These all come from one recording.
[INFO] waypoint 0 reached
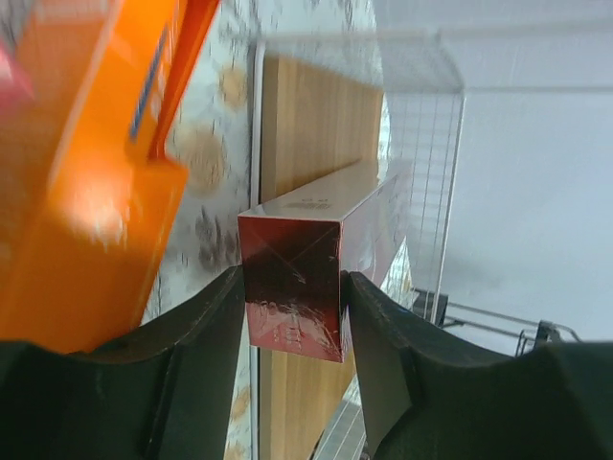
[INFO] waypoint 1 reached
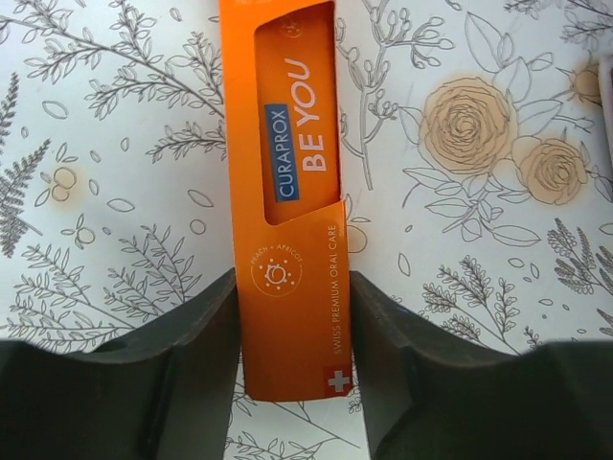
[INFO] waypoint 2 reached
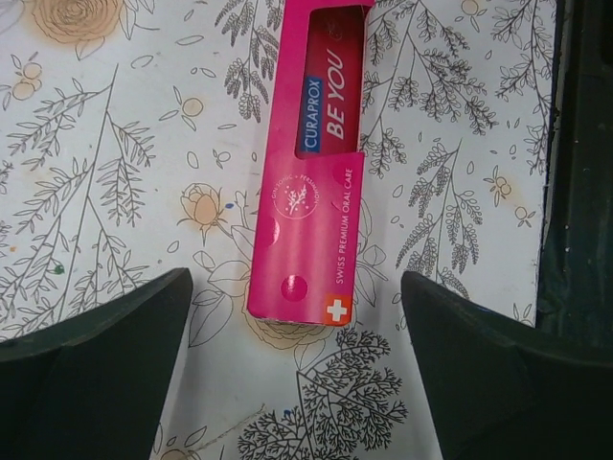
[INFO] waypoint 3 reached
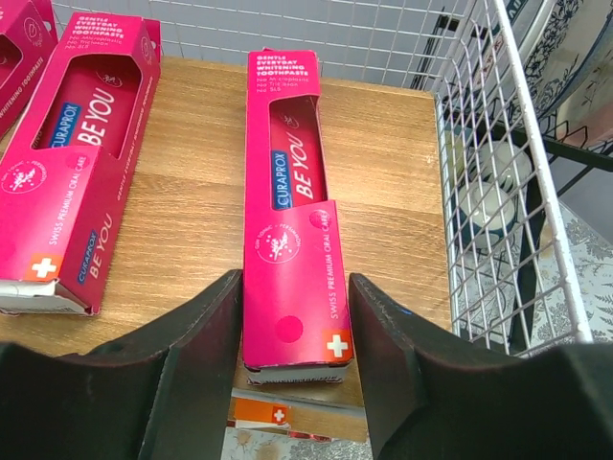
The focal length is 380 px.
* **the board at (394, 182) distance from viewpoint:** 197mm
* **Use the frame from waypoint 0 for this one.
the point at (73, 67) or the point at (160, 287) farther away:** The point at (160, 287)
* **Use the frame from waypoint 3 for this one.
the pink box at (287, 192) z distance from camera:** 155mm
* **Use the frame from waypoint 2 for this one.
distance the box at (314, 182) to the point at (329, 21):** 71mm
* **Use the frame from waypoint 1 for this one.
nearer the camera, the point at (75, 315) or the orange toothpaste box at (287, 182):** The orange toothpaste box at (287, 182)
